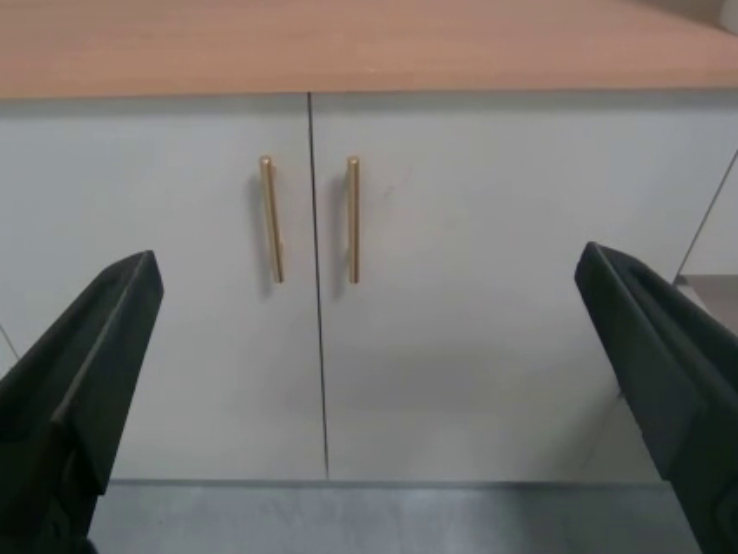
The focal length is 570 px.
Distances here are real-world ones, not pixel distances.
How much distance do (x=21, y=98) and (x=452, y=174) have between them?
38.8cm

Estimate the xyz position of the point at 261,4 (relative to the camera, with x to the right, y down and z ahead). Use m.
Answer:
(-0.132, -0.329, 0.670)

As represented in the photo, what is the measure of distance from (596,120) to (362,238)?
241 millimetres

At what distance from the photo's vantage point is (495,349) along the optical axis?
2.266 feet

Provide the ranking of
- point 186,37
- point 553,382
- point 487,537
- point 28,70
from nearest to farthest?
point 28,70, point 186,37, point 553,382, point 487,537

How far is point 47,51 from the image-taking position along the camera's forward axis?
0.505m

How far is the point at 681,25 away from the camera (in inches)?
23.47

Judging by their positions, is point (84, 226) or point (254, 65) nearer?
point (254, 65)

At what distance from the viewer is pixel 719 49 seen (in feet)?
1.710

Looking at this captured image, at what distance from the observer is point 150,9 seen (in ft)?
2.108

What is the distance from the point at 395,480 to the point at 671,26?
699 mm

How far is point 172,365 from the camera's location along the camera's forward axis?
2.256 ft

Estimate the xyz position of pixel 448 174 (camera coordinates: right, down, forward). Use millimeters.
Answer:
(73, -95, 535)

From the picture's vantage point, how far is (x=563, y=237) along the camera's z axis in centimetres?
58.7

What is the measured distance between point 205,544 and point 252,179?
66.9 centimetres

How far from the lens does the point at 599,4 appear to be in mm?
642

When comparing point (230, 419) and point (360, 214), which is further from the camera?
point (230, 419)

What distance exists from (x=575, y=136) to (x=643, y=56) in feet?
0.299

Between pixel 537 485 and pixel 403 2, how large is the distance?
0.805 meters

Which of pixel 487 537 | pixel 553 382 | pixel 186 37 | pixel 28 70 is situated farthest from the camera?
pixel 487 537

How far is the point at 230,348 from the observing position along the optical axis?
0.672 metres

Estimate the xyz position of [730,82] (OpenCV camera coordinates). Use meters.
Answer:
(0.305, -0.165, 0.491)

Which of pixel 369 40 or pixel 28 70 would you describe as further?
pixel 369 40
